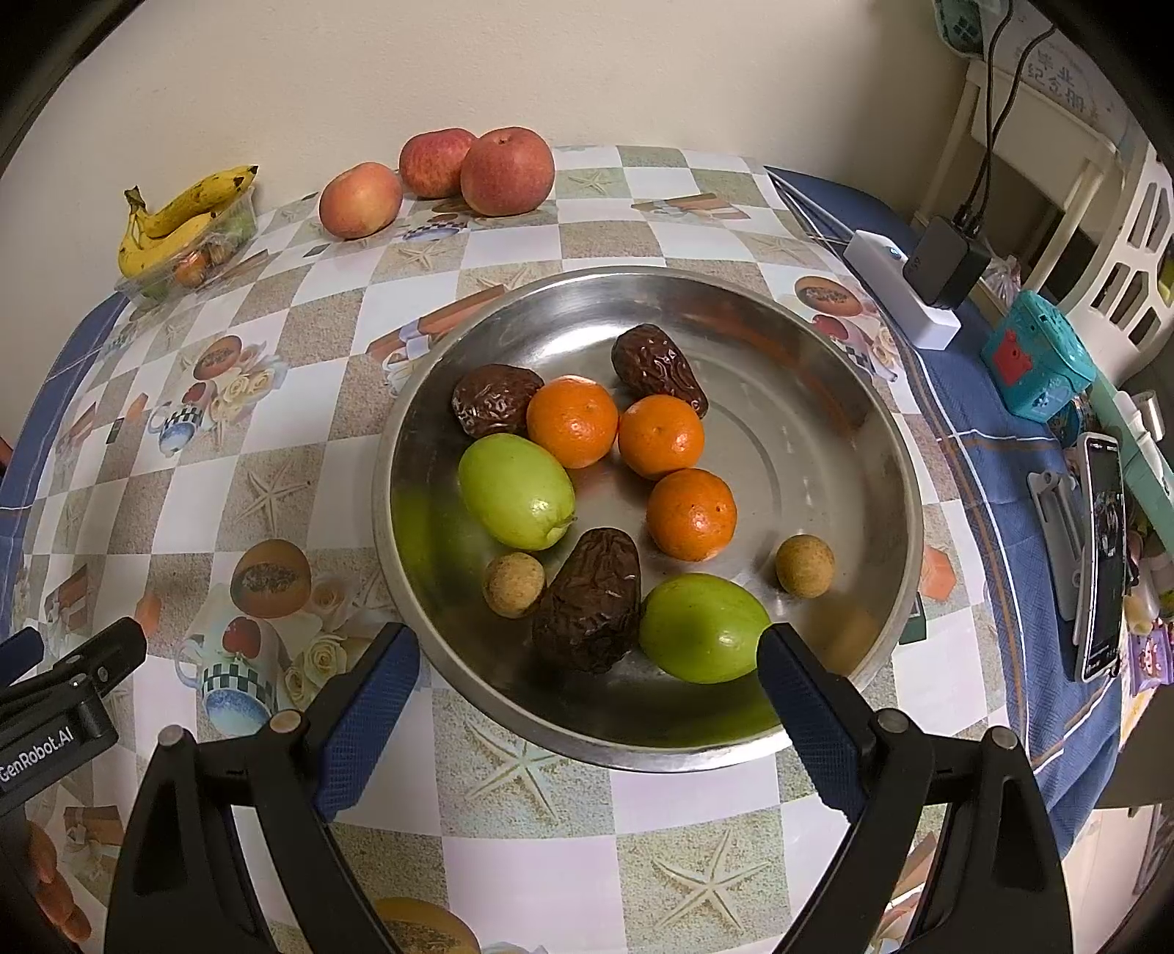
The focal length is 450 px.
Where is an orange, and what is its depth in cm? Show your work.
Position in the image: (572, 419)
Edges: (538, 390), (610, 447)
Apparent size = √((610 - 538)² + (447 - 390)²) = 92 px
Real size ≈ 3.9 cm
Distance = focal length × real size / apparent size = 450 × 3.9 / 92 = 19.1 cm
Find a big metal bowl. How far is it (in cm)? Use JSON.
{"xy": [808, 452], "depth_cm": 20.7}
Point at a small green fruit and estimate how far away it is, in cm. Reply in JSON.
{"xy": [703, 624], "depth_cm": 13.8}
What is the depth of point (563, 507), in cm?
16.4
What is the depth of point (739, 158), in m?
0.35
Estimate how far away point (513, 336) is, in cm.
21.4
